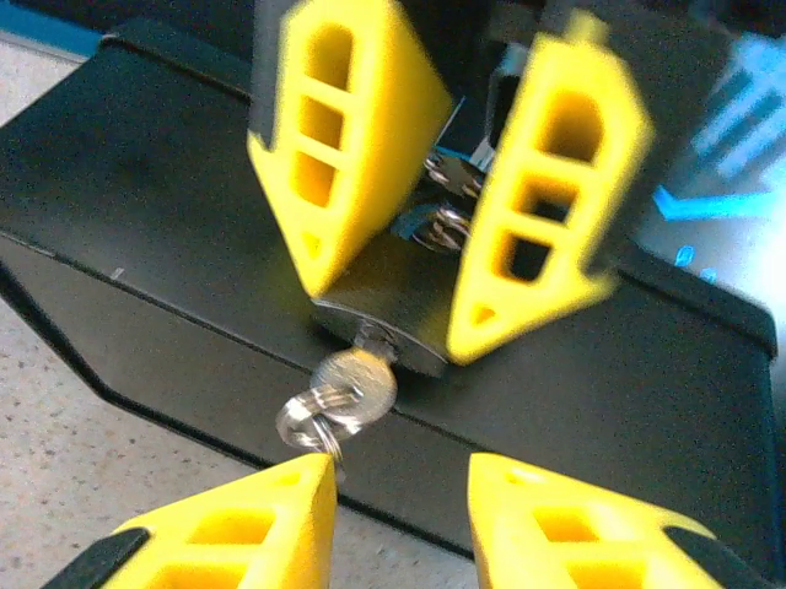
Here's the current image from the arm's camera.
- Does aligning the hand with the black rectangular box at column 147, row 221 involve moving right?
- No.
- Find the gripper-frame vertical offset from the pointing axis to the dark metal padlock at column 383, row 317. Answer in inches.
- The TCP, moving up or down in the gripper's own frame to center on the dark metal padlock at column 383, row 317, needs to go 0.9 inches up.
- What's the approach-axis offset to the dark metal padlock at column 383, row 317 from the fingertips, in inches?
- The gripper's remaining advance to be level with the dark metal padlock at column 383, row 317 is 0.9 inches.
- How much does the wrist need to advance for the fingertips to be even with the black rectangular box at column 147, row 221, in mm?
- Depth-wise, along the approach, the black rectangular box at column 147, row 221 lies in front of the fingers by 48 millimetres.
